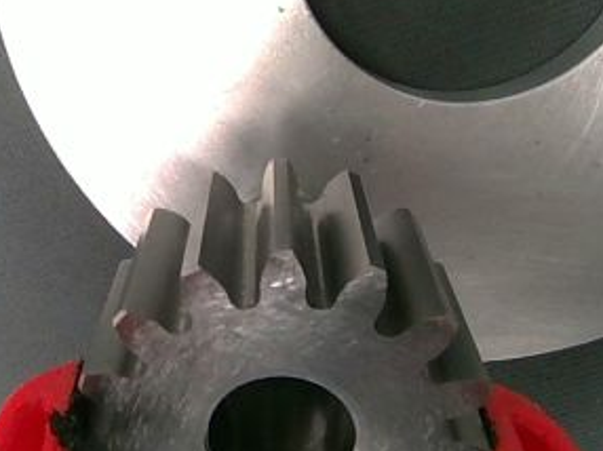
> I'm wondering how far pixel 464,173 is from the disc near 176,3. A rough figure will do. Say it as you would aloud.
Forty-nine millimetres
> Guess how far pixel 542,350 is from the lens. A rough figure will do. Say it as you would aloud.
One hundred thirty-seven millimetres
> Please report the distance between the lens and the disc near 176,3. A rough figure will do. Say it as you would aloud.
One hundred thirteen millimetres
> Q: distance between pixel 237,409 and pixel 496,412? A rough figure will do. Say it as you would aloud.
Twenty-six millimetres
> How far apart, point to point, are pixel 416,367 and pixel 218,209? A rough figure will do. Say it as you would aloud.
Twenty-eight millimetres
> what is distance of pixel 197,331 to the camera
A rough figure will do. Say it as you would aloud.
Seventy-eight millimetres
> Depth of pixel 464,173 minus depth of pixel 416,367? A rough figure will do. Say it as you would aloud.
Forty-four millimetres
> camera to pixel 218,209 distance pls
A rough figure will do. Say it as you would aloud.
Ninety-three millimetres
